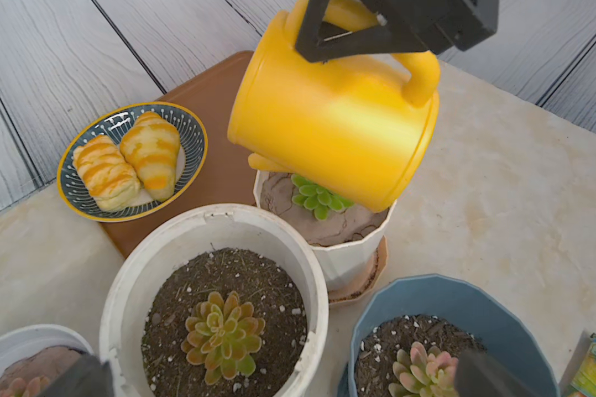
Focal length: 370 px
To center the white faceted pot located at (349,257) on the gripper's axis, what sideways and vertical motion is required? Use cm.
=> right: 7.0 centimetres and down: 14.2 centimetres
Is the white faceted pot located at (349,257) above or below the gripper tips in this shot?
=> above
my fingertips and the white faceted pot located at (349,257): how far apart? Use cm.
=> 25.4 centimetres
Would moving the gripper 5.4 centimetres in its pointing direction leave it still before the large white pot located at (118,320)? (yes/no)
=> yes
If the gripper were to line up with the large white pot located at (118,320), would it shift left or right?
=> left
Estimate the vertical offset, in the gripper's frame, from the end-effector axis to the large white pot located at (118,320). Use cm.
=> down: 13.4 centimetres
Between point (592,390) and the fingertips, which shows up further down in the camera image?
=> point (592,390)
